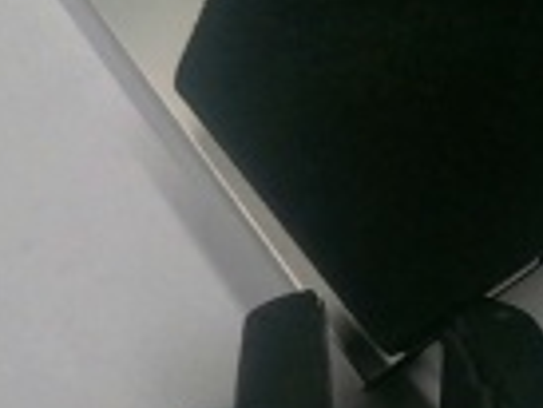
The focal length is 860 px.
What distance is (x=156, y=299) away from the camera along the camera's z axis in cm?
12.2

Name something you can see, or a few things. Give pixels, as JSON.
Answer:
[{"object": "sheet", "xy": [497, 45]}]

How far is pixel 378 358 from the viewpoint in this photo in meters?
0.096

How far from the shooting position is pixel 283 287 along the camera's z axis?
0.108 metres

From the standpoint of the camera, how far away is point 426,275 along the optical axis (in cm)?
9.7

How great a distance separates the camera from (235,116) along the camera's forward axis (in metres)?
0.108

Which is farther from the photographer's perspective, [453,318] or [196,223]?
[196,223]

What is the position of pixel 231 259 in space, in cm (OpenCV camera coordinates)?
(-0.5, 0.8, 12.3)

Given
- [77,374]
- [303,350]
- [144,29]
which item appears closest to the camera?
[303,350]

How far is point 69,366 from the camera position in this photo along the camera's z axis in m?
0.120

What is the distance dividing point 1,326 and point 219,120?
0.140 ft

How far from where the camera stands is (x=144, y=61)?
0.138 meters

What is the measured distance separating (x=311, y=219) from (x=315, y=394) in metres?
0.030

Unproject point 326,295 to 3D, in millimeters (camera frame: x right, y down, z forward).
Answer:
(7, 11, 100)

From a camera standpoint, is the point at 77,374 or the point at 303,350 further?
the point at 77,374

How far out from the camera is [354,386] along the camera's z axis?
9.6cm

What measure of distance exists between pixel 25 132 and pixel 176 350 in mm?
43
